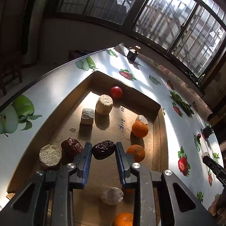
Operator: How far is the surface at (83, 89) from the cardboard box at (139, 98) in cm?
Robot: 14.5 centimetres.
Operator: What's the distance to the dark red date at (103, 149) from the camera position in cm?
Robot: 10.7 centimetres.
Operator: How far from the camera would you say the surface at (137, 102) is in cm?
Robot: 28.3 centimetres.
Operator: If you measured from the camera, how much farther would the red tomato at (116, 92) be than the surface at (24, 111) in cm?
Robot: 11.3 centimetres.
